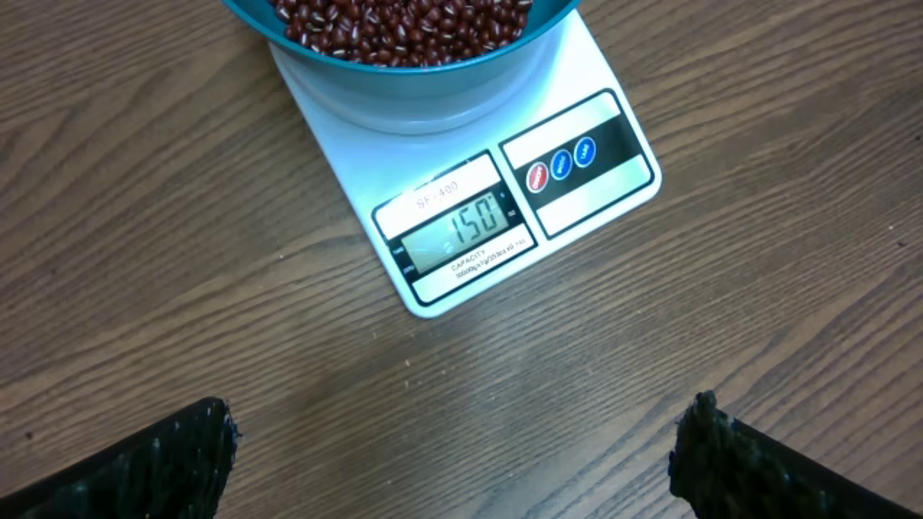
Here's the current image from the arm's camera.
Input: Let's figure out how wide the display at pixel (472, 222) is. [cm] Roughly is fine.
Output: Approx. 2 centimeters.
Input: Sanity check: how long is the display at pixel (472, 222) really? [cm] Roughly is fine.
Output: Approx. 5 centimeters.
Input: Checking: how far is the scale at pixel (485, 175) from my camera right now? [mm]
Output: Approx. 237 millimeters.
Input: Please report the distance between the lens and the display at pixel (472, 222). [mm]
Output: Approx. 237 millimeters.
